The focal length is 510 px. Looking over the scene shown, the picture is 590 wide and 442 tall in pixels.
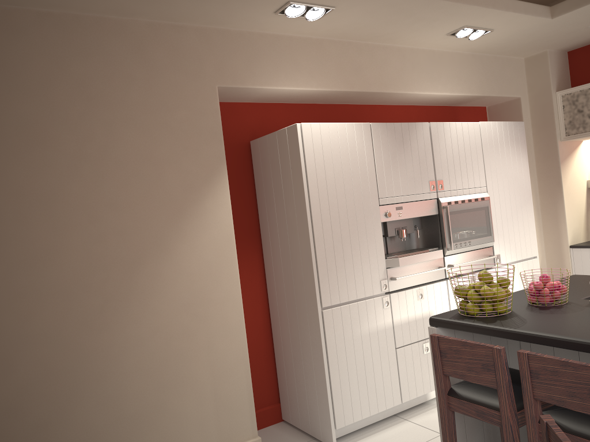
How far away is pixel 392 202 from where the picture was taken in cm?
390

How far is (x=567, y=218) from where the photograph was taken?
518 cm

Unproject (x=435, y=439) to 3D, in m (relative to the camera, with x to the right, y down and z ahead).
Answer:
(0.97, 1.53, 3.51)

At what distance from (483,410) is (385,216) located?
1.86m

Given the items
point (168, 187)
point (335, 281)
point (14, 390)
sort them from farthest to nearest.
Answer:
point (335, 281)
point (168, 187)
point (14, 390)

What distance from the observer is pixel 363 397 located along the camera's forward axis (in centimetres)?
366

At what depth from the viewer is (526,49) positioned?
504cm

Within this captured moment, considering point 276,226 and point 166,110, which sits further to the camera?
point 276,226

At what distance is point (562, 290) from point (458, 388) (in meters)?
0.79

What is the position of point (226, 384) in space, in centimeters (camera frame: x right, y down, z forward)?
(-46, 112, 344)

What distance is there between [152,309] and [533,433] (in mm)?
2204

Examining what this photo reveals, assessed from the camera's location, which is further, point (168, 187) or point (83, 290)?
point (168, 187)

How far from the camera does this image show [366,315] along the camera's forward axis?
12.2 feet

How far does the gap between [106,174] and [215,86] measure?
38.0 inches

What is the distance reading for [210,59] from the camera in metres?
3.50

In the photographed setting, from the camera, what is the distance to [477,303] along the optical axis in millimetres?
2719

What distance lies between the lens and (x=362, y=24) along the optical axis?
150 inches

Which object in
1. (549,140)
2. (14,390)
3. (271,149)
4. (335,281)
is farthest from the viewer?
(549,140)

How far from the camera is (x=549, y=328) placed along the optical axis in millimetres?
2255

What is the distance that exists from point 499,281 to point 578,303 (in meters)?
0.42

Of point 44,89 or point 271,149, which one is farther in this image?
point 271,149

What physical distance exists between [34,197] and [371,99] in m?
2.89

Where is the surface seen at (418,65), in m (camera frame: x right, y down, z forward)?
(1.10, -1.36, 4.55)
